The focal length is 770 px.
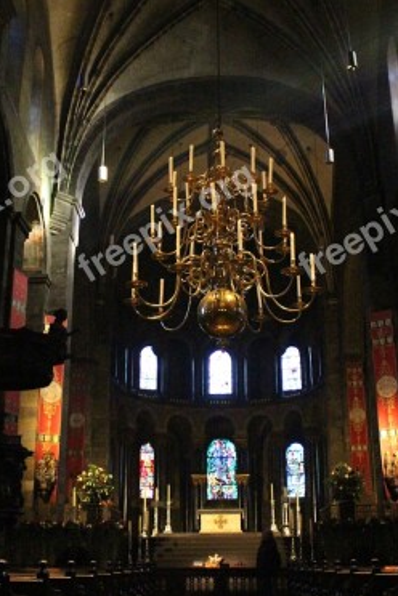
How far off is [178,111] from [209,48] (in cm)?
199

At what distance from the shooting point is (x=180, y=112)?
22365 mm

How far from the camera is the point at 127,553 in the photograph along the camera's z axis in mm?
17982

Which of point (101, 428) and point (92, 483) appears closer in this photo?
point (92, 483)

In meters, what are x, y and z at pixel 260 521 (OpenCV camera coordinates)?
(2.64, 9.54, 33.10)

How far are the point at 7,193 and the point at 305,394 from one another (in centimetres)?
1959

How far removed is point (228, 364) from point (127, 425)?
6.09m

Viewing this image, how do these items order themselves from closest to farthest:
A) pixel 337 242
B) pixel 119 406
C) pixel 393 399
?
pixel 393 399 < pixel 337 242 < pixel 119 406

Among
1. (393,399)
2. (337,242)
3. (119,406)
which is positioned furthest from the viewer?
(119,406)

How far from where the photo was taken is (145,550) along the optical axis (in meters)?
19.6

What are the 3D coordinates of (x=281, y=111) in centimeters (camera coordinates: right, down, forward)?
(240, -543, 2216)

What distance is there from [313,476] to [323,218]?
444 inches

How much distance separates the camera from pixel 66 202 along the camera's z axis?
64.9ft

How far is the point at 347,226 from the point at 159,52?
827 cm

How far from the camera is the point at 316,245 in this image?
90.4 ft

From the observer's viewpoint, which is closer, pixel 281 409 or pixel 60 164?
pixel 60 164

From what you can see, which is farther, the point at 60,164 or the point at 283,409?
the point at 283,409

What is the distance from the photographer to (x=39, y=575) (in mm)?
5196

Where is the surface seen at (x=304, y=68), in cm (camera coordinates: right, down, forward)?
(289, -633, 2093)

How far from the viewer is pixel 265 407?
3429 centimetres

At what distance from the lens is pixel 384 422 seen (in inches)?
700

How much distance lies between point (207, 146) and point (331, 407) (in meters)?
10.2

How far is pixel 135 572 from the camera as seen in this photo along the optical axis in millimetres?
12574
